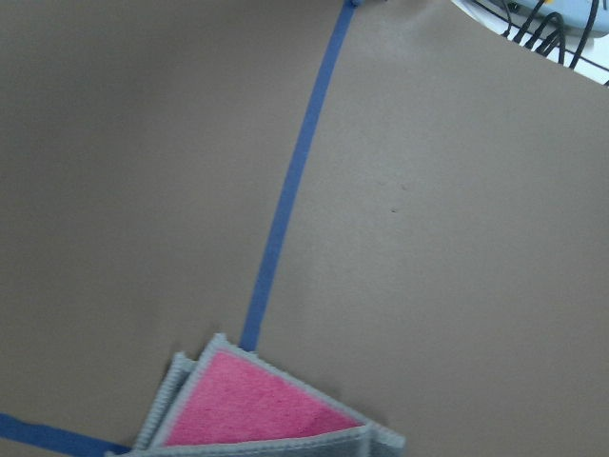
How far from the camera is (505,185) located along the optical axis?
0.345 meters

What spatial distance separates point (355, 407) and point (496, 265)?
146 millimetres

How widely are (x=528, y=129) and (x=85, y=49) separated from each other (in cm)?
34.4

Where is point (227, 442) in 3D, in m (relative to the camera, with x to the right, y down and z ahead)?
(-0.041, 0.112, 0.234)

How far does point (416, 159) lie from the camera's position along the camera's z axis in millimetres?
330

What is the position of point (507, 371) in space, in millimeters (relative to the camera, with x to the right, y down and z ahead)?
(135, 94, 294)

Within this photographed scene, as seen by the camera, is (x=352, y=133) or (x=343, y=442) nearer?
(x=343, y=442)

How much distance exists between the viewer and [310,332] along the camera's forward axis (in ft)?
0.879

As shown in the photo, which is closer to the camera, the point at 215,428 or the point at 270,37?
the point at 215,428

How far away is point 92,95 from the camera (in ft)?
0.920

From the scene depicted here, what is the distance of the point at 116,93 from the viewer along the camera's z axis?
0.285m

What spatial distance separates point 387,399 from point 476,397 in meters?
0.061

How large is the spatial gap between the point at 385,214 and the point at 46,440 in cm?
23.5

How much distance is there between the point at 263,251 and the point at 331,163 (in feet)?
0.270

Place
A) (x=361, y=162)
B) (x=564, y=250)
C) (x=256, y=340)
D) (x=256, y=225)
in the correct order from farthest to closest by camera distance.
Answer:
1. (x=564, y=250)
2. (x=361, y=162)
3. (x=256, y=225)
4. (x=256, y=340)

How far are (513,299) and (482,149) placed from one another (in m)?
0.120

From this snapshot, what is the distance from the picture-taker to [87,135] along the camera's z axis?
0.271 meters

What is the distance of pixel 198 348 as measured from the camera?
0.249 meters

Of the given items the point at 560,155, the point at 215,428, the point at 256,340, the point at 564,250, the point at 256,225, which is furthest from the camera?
the point at 560,155

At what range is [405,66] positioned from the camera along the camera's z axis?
1.171ft

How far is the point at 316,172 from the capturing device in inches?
11.97

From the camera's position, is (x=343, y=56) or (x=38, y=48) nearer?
(x=38, y=48)

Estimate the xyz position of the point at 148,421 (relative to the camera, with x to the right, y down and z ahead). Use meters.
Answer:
(-0.080, 0.098, 0.227)
